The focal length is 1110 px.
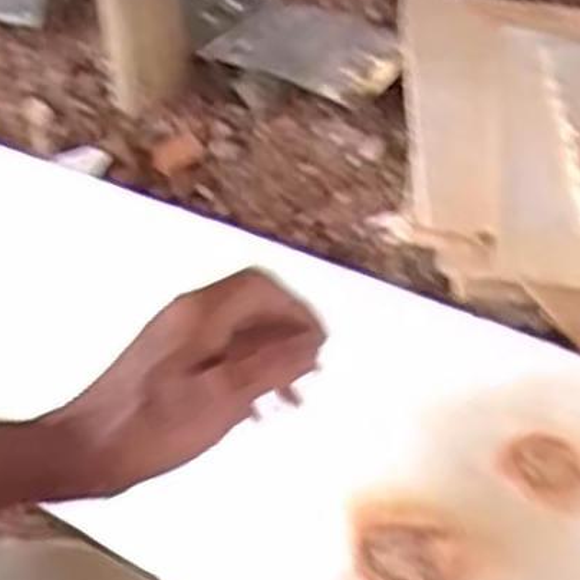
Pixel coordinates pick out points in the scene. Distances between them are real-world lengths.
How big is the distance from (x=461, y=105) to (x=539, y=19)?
0.120m

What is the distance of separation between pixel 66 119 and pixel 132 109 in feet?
0.200

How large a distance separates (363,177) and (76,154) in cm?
23.0

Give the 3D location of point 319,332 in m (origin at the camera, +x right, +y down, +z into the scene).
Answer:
(0.014, 0.020, 0.524)

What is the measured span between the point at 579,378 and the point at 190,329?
224mm

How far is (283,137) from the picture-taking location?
0.854m

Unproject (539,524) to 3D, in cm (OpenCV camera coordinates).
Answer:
(12.7, 11.9, 55.5)

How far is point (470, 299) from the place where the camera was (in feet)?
2.298

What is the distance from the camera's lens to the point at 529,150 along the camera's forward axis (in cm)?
69.9

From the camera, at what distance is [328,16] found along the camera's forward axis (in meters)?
0.931

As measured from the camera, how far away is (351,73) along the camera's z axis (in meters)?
0.881

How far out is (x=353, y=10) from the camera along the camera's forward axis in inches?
36.37

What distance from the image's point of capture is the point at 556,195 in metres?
0.683

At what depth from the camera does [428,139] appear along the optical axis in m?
0.716

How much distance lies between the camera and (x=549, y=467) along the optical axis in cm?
56.8

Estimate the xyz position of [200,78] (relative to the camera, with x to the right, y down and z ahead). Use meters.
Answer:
(-0.069, -0.166, 0.886)

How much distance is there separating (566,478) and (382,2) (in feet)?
1.617
